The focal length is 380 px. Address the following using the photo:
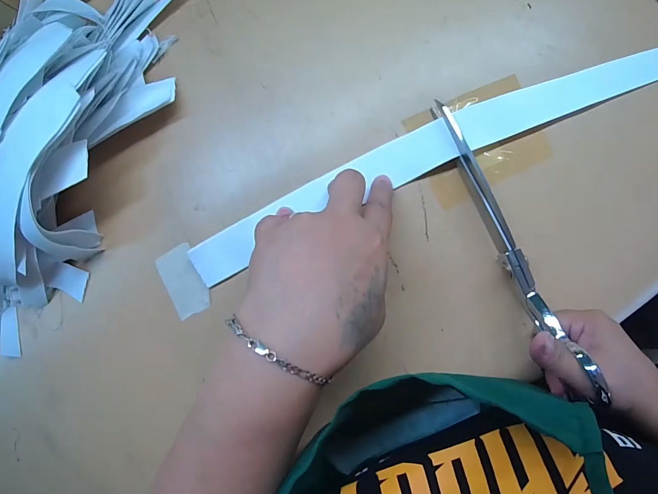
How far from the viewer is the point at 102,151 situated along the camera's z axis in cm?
28.6

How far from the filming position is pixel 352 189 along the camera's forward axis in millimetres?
220

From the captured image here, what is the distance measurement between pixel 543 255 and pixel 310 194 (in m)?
0.181

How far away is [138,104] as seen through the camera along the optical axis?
265 mm

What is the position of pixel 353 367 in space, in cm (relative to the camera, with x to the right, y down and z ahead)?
(1.7, 8.7, 26.8)

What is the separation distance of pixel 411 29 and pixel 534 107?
114mm

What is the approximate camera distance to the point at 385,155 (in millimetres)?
265

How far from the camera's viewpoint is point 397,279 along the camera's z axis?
26.9 cm

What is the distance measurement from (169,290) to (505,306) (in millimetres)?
258

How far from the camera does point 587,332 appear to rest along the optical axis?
0.675 ft

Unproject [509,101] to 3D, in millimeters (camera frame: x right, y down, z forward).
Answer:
(133, -113, 253)

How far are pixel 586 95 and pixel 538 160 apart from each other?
7.9cm

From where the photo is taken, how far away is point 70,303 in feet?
0.969

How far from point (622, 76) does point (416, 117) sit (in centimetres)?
20.2

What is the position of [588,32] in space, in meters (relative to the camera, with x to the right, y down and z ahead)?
(0.221, -0.201, 0.245)

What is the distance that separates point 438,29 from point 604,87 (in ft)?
0.501

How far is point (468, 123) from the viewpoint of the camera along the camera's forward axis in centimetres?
25.5

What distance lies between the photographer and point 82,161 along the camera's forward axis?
0.227 metres
